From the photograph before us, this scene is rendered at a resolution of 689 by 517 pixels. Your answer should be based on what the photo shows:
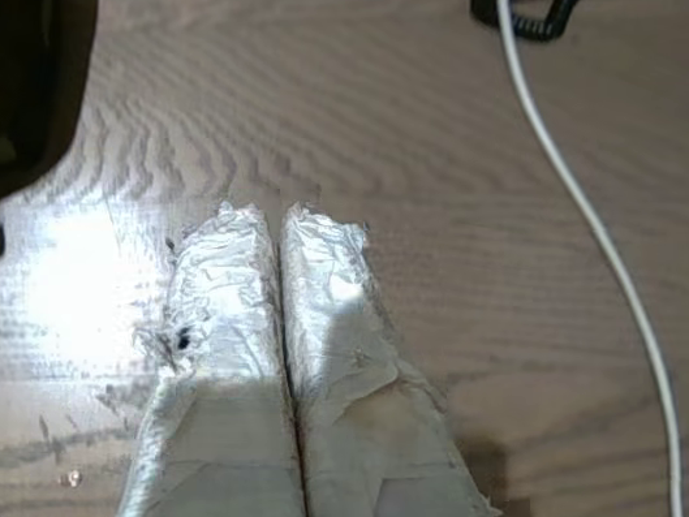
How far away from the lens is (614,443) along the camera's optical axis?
25.18 inches

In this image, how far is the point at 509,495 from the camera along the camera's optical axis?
2.052 ft

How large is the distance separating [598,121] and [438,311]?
0.186 meters

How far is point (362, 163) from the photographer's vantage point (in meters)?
0.640

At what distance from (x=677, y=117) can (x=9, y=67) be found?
18.98 inches

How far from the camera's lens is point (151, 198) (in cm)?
61.4

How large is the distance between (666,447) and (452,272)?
0.644 ft

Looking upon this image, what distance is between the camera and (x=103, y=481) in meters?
0.584

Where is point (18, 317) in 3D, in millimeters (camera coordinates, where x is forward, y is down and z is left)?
(590, 43, 239)

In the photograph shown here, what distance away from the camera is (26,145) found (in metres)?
0.572

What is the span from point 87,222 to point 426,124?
262 millimetres

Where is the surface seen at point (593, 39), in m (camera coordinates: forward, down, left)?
(0.673, -0.163, -0.181)

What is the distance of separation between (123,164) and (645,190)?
0.386m

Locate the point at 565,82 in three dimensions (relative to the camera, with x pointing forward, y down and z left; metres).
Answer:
(0.666, -0.130, -0.160)

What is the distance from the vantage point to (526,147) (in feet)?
2.153

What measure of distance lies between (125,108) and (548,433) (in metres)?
0.391

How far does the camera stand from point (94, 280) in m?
0.601

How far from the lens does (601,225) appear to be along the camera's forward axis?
0.655m
